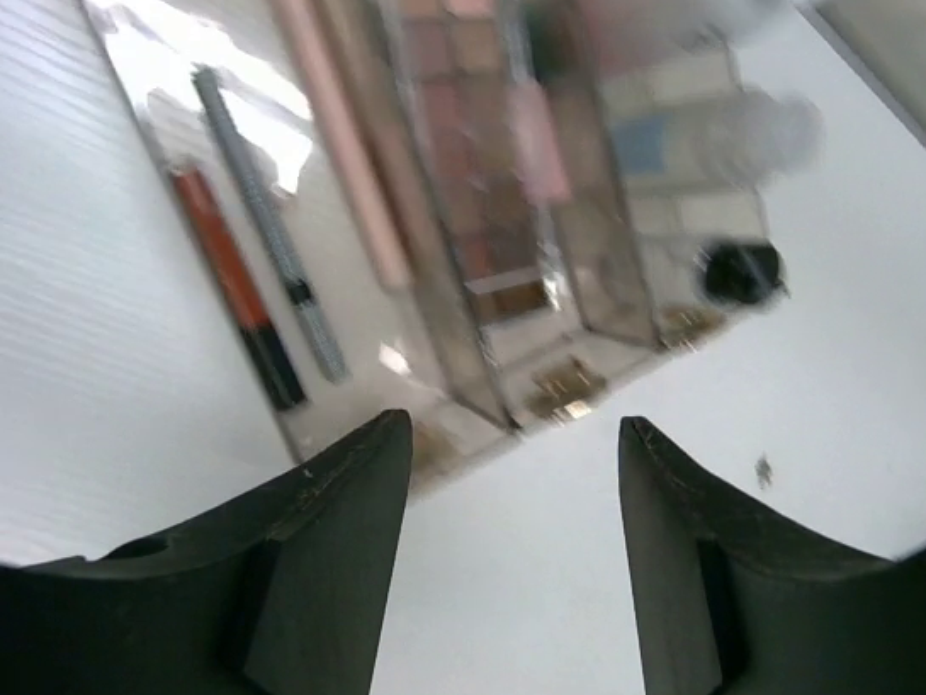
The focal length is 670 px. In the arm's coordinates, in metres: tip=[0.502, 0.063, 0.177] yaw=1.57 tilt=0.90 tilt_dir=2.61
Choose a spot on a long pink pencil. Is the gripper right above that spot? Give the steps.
Long pink pencil: at (293, 0)
Where the gripper would land: (328, 347)
Offset right in the picture ≈ -0.010 m
Offset up in the picture ≈ 0.133 m
Picture right, in the arm's axes = (cos(yaw), sin(yaw)) = (cos(1.57), sin(1.57)) = (0.001, 1.000)
Picture up, in the arm's axes = (-sin(yaw), cos(yaw)) = (-1.000, 0.001)
Move = offset right × picture right + offset up × picture up = -0.010 × (0.001, 1.000) + 0.133 × (-1.000, 0.001) = (-0.133, -0.010) m
Goal = tip + move = (0.502, 0.063) + (-0.133, -0.010) = (0.369, 0.053) m
Distance to move = √((-0.133)² + (-0.010)²) = 0.133 m
Lined up (within 0.02 m)? 0.133 ≥ 0.02, so no
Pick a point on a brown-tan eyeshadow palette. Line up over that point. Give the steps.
Brown-tan eyeshadow palette: at (447, 12)
Where the gripper would land: (328, 347)
Offset right in the picture ≈ 0.038 m
Offset up in the picture ≈ 0.128 m
Picture right, in the arm's axes = (cos(yaw), sin(yaw)) = (cos(1.57), sin(1.57)) = (0.001, 1.000)
Picture up, in the arm's axes = (-sin(yaw), cos(yaw)) = (-1.000, 0.001)
Move = offset right × picture right + offset up × picture up = 0.038 × (0.001, 1.000) + 0.128 × (-1.000, 0.001) = (-0.128, 0.038) m
Goal = tip + move = (0.502, 0.063) + (-0.128, 0.038) = (0.374, 0.101) m
Distance to move = √((-0.128)² + 0.038²) = 0.134 m
Lined up to begin with (within 0.02 m)? 0.134 ≥ 0.02, so no
